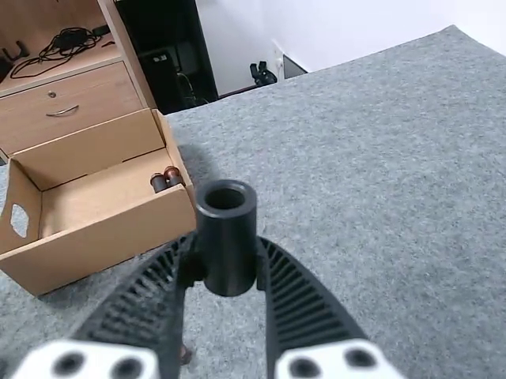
Prompt: What's the minimum gripper opening that fits around the black sleeve? Answer in a sentence.
Response: Edge to edge, the black sleeve spans 0.019 meters.

Prompt: Determine the length of the black sleeve. Answer in a sentence.
Response: Along its longest axis, the black sleeve measures 0.042 meters.

Prompt: Camera-to-black sleeve range? Answer in a sentence.
Response: In camera coordinates, the black sleeve has a depth of 0.111 meters.

